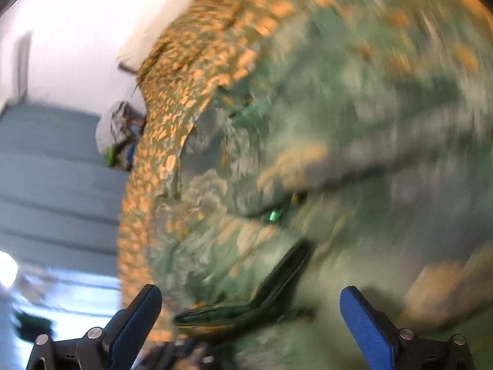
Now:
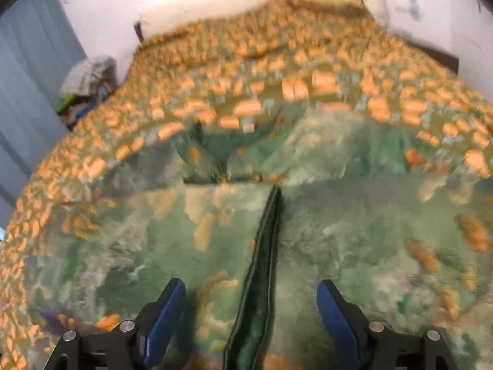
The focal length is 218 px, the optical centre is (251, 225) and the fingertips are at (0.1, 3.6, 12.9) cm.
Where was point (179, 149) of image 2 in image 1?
[217, 105]
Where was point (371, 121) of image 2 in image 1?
[313, 13]
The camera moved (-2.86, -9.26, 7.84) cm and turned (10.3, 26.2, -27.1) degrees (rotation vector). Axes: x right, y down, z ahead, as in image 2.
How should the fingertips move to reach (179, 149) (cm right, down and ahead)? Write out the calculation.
Same point in image 1: (217, 105)
Lens distortion: too large to triangulate
Depth by eye ≈ 24.2 cm
Right of the camera ≈ -8.7 cm
Down from the camera ≈ -9.2 cm
Offset = (right, down, depth) - fingertips = (-8.7, -9.2, 24.2) - (0.1, 3.6, 12.9) = (-8.8, -12.8, 11.3) cm
If I closed now, would that point be between the fingertips? no
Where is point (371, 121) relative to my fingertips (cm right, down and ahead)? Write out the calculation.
Same point in image 1: (313, 13)
Lens distortion: too large to triangulate
Depth by eye ≈ 18.7 cm
Right of the camera ≈ 12.8 cm
Down from the camera ≈ -11.1 cm
Offset = (right, down, depth) - fingertips = (12.8, -11.1, 18.7) - (0.1, 3.6, 12.9) = (12.7, -14.7, 5.8) cm
If I closed now, would that point be between the fingertips? no
